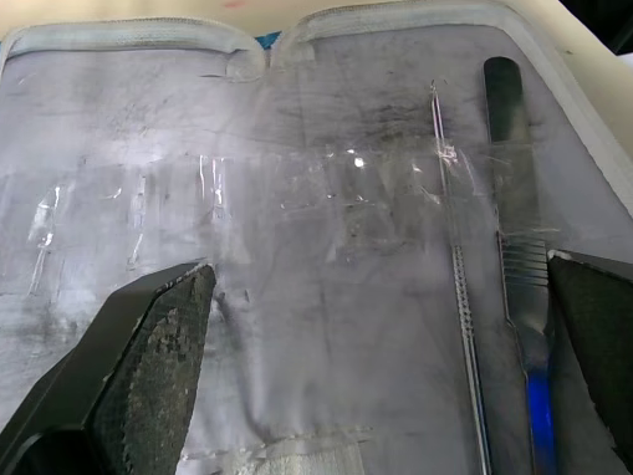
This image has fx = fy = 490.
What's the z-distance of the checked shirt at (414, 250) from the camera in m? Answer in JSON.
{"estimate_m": null}

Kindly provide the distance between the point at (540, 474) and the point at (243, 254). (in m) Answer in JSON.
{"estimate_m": 0.074}

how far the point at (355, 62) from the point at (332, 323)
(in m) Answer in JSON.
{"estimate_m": 0.085}

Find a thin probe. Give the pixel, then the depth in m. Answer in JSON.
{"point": [453, 243], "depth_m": 0.110}

